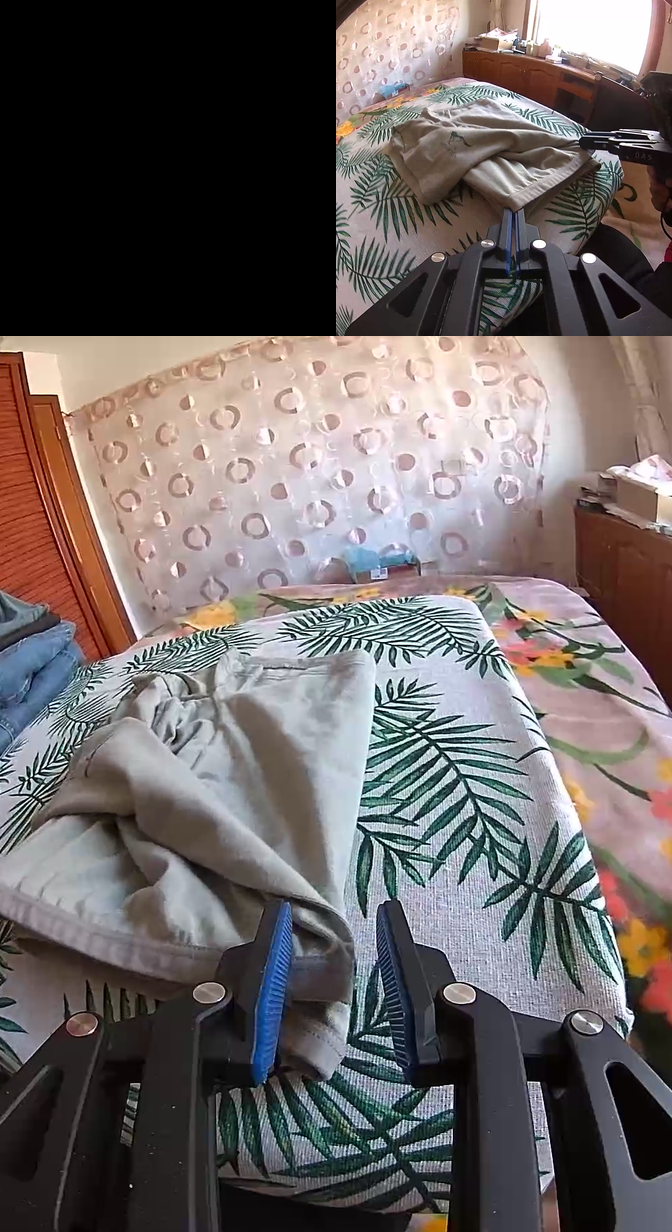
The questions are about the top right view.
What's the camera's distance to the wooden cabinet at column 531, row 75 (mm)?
1310

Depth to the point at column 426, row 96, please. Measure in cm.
38.8

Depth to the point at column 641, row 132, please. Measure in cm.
13.6

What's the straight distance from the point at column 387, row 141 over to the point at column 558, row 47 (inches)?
67.9

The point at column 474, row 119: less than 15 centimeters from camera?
No

